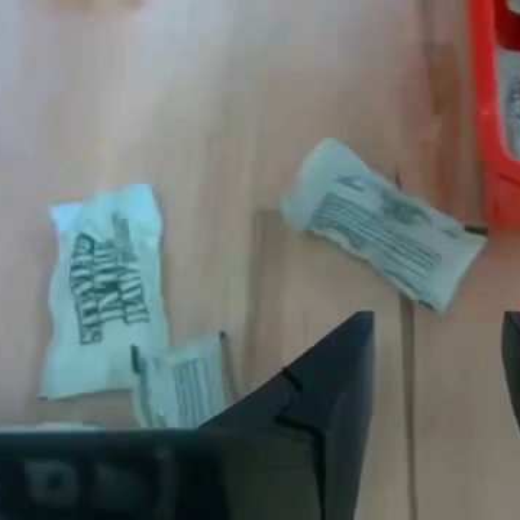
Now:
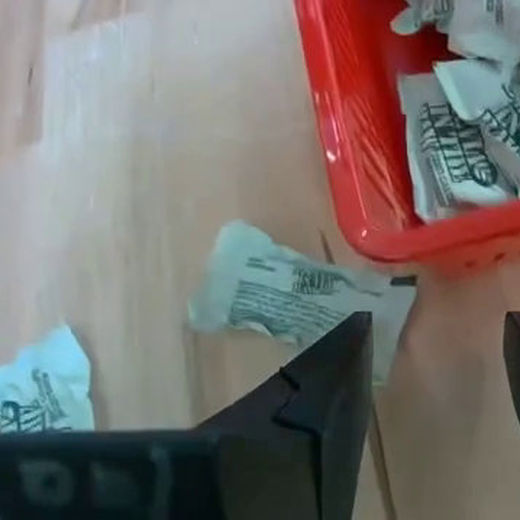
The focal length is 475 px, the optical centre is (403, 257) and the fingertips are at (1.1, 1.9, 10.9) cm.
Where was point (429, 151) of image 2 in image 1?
[515, 118]
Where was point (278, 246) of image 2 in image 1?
[369, 171]
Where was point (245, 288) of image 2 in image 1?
[333, 200]
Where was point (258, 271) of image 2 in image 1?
[347, 188]
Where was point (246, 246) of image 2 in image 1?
[340, 164]
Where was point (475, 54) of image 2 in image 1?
out of view
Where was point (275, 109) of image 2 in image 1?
[378, 50]
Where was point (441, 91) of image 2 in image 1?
out of view
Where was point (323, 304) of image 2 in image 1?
[401, 232]
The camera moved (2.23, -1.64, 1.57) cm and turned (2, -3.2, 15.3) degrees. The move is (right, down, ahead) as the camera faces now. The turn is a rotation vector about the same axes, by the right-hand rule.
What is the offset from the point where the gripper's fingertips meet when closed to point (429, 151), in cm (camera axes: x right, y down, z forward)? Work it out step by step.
Match in image 1: (515, 118)
Lens distortion: small
Corrected for the turn = (515, 118) rotated by (-2, 3.2, -15.3) degrees = (503, 106)
Shift in x = 503 - 429 = 74 px
Pixels from centre = 503 - 403 = 100 px
Depth = (focal length * move right - pixels from centre * move ahead) / shift = (475 * 2.23 - 100 * 1.57) / 74 = (1059.25 - 157) / 74 = 902.25 / 74 = 12.2 cm
Right of the camera = (x - centre x) * depth / focal length = (429 - 403) * 12.2 / 475 = 0.7 cm
Down from the camera = (y - centre y) * depth / focal length = (151 - 257) * 12.2 / 475 = -2.7 cm
From the fingertips = (right, down, depth) - fingertips = (0.7, -2.7, 12.2) - (1.1, 1.9, 10.9) = (-0.4, -4.6, 1.3) cm
Between the fingers? no
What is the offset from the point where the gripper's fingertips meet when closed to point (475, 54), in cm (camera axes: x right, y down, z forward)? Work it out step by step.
Match in image 1: out of view, so can't triangulate
Depth ~ 12.0 cm
Right of the camera = (x - centre x) * depth / focal length = (475 - 403) * 12.0 / 475 = 1.8 cm
Down from the camera = (y - centre y) * depth / focal length = (54 - 257) * 12.0 / 475 = -5.1 cm
From the fingertips = (right, down, depth) - fingertips = (1.8, -5.1, 12.0) - (1.1, 1.9, 10.9) = (0.7, -7.0, 1.1) cm
Between the fingers? no
